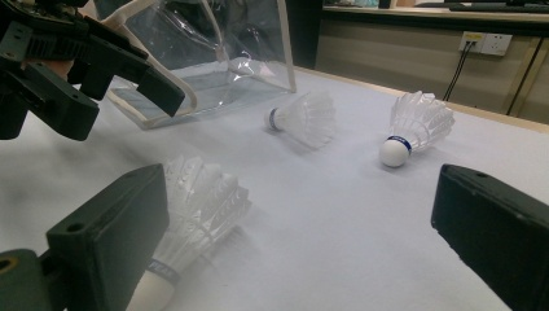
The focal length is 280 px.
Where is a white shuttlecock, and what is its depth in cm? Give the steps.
Location: (422, 117)
Opposite edges: (395, 103), (424, 147)
Size in pixels = √((424 - 395)² + (147 - 103)²) = 53 px
Physical size ≈ 5.5 cm
Depth = focal length · physical size / size in pixels = 280 · 5.5 / 53 = 29.1 cm
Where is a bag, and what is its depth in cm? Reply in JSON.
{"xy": [214, 42], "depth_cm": 42.6}
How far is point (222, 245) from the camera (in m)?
0.185
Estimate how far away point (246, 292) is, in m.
0.156
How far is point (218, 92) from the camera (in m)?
0.460
